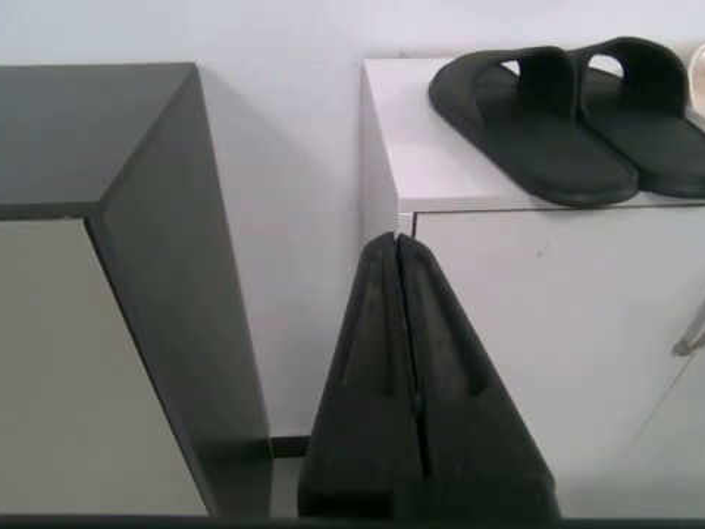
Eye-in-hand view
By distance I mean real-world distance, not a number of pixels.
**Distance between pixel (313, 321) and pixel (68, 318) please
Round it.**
about 51 centimeters

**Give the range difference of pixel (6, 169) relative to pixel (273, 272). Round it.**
about -42 centimeters

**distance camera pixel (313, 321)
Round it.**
about 84 centimeters

